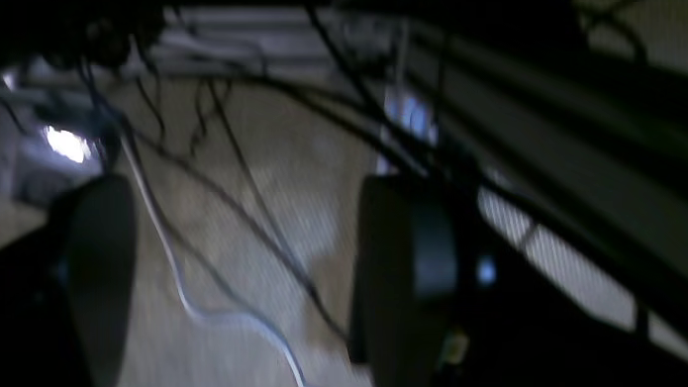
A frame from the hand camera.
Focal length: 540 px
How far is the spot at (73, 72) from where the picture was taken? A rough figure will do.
about 621 millimeters
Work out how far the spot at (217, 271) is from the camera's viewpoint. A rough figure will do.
about 759 millimeters
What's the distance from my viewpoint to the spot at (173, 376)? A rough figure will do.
about 806 millimeters
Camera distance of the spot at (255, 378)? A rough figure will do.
about 820 millimeters
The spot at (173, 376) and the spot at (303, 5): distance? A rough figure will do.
about 577 millimeters
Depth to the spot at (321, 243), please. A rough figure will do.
about 758 millimeters
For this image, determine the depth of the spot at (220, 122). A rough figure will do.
about 676 millimeters
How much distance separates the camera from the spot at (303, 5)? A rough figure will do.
about 635 millimeters
